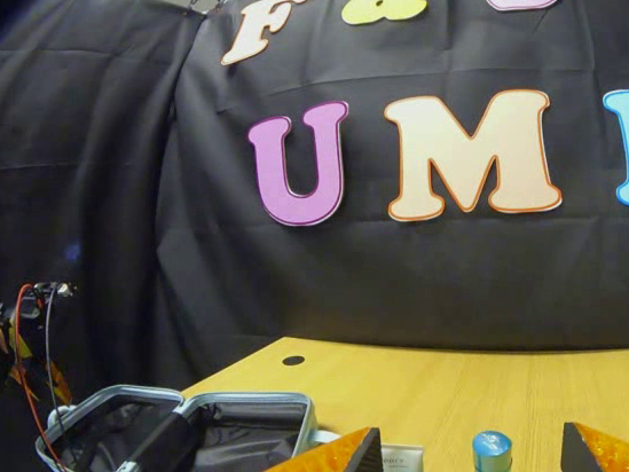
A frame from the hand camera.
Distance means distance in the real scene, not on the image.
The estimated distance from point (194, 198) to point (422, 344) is 84.9 cm.
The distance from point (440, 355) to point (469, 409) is 24.8 cm.
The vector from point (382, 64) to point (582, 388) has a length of 94.9 cm.
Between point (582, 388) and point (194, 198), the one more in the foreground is point (582, 388).
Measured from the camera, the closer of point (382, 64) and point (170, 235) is point (382, 64).
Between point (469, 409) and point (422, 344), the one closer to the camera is point (469, 409).
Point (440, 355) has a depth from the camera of 76.0 cm.
